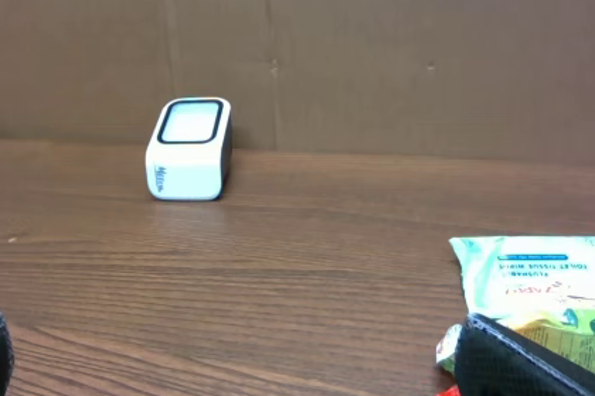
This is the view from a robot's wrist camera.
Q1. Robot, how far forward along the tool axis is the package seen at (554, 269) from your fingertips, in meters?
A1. About 0.207 meters.

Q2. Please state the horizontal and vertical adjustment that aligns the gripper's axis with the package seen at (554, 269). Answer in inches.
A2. Move the gripper 9.3 inches right and 5.2 inches down.

